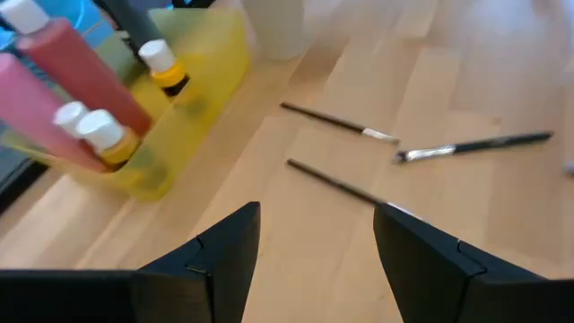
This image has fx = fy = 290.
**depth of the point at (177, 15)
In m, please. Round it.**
0.40m

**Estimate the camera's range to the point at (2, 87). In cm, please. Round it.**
24cm

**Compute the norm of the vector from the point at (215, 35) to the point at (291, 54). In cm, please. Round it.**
11cm

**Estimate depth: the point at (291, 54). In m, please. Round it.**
0.39m

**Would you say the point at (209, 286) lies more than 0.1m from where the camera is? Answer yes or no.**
no

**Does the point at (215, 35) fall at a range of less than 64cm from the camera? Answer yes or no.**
yes

